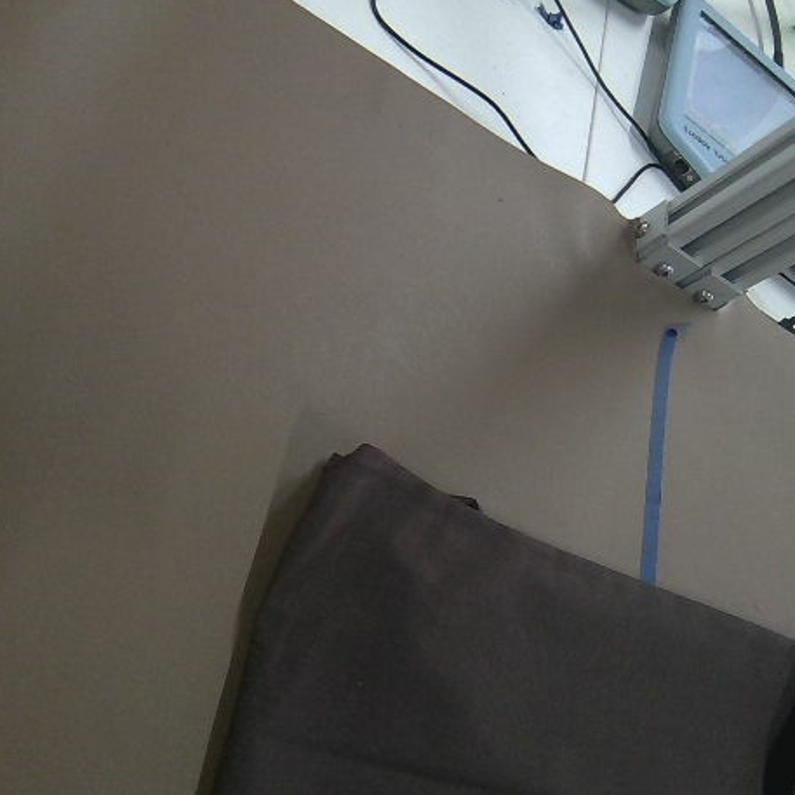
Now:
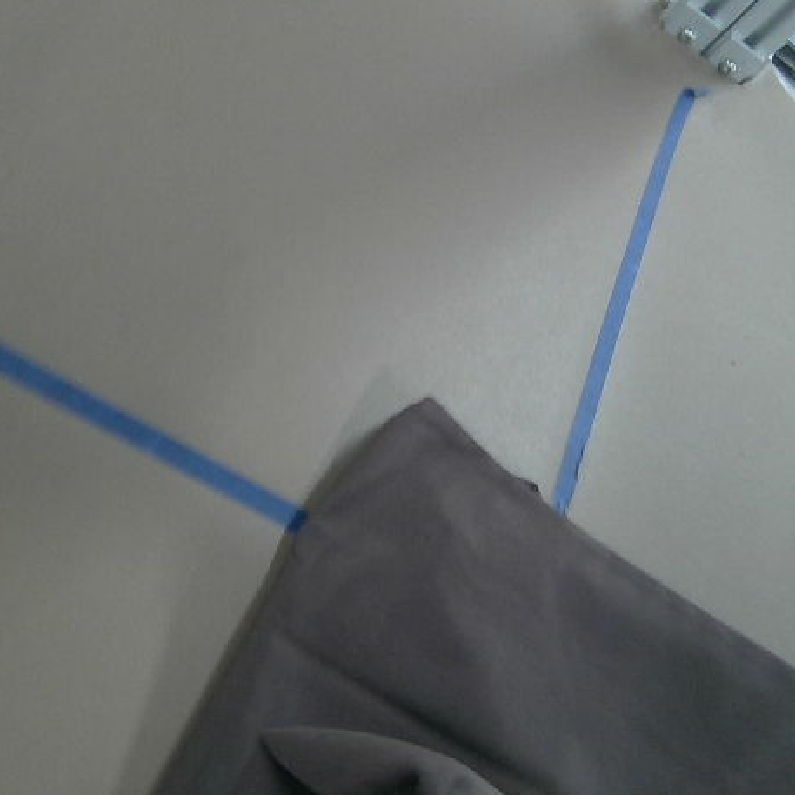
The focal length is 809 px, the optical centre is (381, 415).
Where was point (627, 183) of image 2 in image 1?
[633, 460]
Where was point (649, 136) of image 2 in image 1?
[644, 393]
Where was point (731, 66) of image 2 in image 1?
[708, 296]
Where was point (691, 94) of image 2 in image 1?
[673, 332]
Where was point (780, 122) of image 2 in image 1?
[750, 338]
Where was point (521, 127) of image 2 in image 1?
[526, 422]
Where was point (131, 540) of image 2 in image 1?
out of view
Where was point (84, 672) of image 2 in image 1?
out of view
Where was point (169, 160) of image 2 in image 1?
[160, 597]
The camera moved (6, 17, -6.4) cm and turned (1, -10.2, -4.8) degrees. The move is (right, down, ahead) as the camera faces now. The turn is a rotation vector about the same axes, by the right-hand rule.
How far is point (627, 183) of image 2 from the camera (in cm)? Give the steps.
In image 1: (633, 460)
Lens distortion: small
With the camera's turn undone = (633, 460) rotated by (-1, 10.2, 4.8) degrees = (797, 507)
Disparity in y = 507 - 183 = 324 px
Pixels from centre = 507 - 415 = 92 px
Depth = (focal length · move down - pixels from centre · move ahead) / disparity = (809 · 17 - 92 · (-6.4)) / 324 = (13753 - (-588.8)) / 324 = 14341.8 / 324 = 44.3 cm
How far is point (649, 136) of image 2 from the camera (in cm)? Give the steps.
In image 1: (644, 393)
Lens distortion: small
With the camera's turn undone = (644, 393) rotated by (-1, 10.2, 4.8) degrees = (815, 436)
Disparity in y = 436 - 136 = 300 px
Pixels from centre = 436 - 415 = 21 px
Depth = (focal length · move down - pixels from centre · move ahead) / disparity = (809 · 17 - 21 · (-6.4)) / 300 = (13753 - (-134.4)) / 300 = 13887.4 / 300 = 46.3 cm
